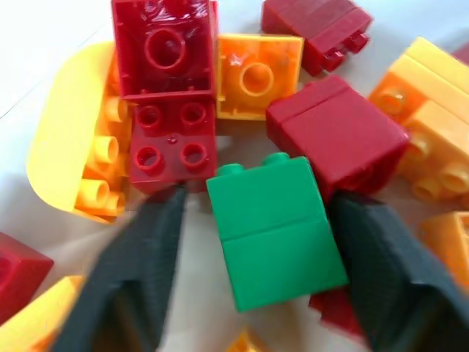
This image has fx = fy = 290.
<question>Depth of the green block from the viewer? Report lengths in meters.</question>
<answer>0.081 meters.</answer>
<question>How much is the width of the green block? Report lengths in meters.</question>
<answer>0.031 meters.</answer>
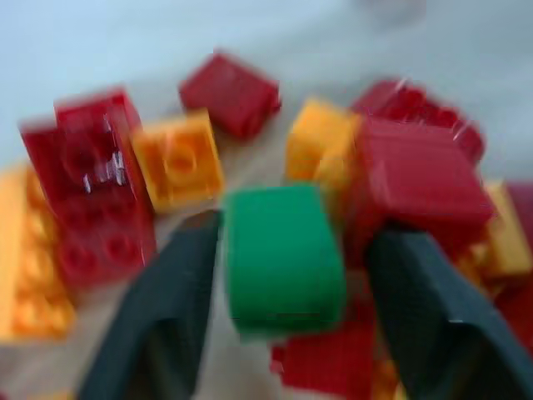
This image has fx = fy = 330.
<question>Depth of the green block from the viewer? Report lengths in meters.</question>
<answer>0.082 meters.</answer>
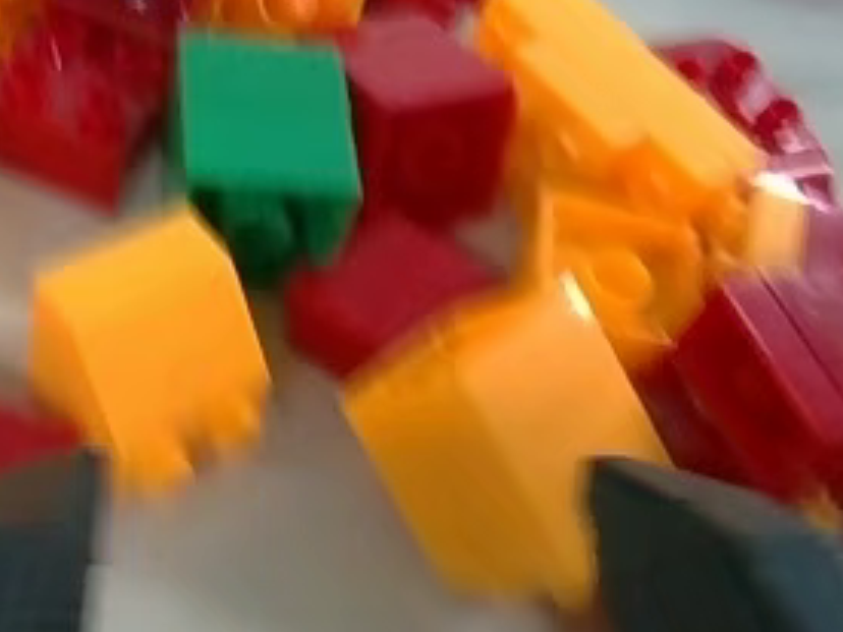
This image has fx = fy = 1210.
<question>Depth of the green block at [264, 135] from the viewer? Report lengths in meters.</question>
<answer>0.203 meters.</answer>
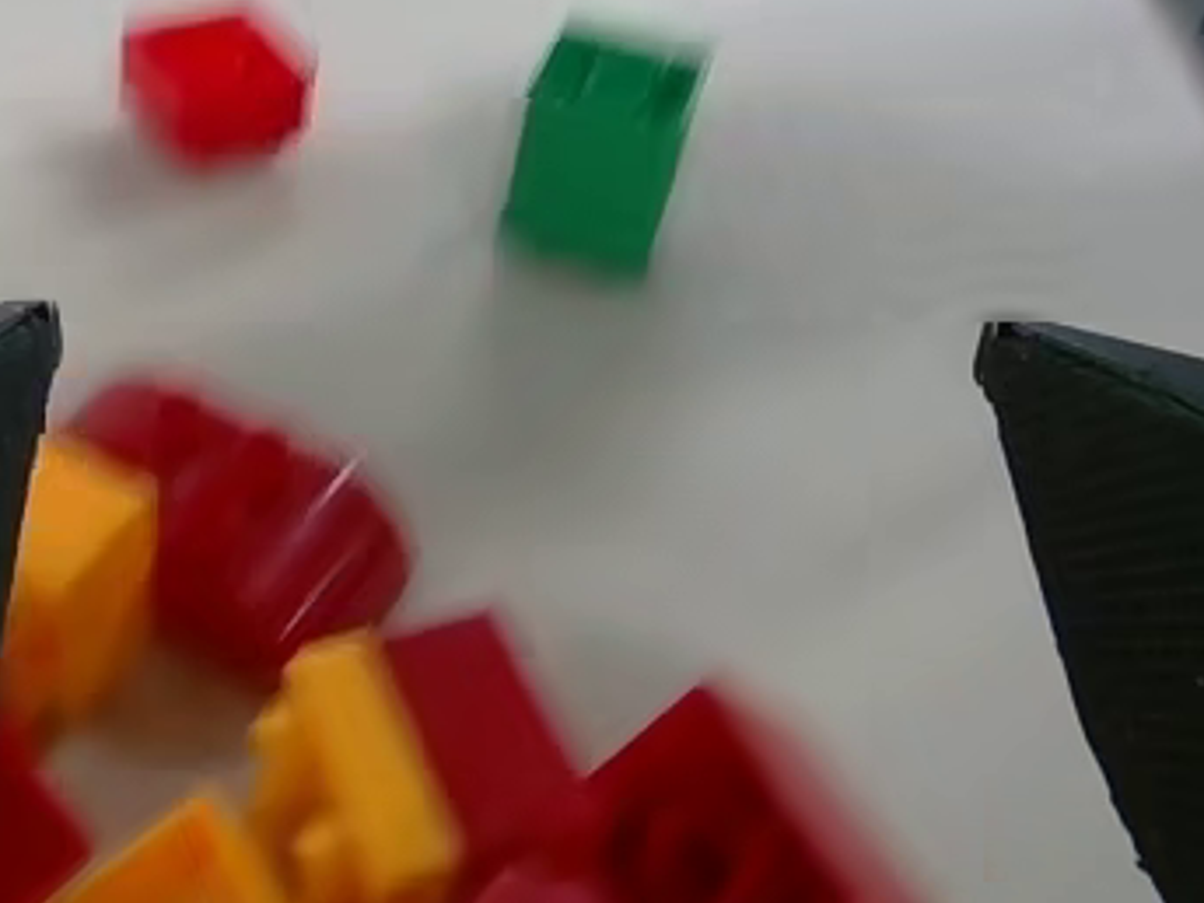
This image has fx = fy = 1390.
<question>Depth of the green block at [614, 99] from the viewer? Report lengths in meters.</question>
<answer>0.278 meters.</answer>
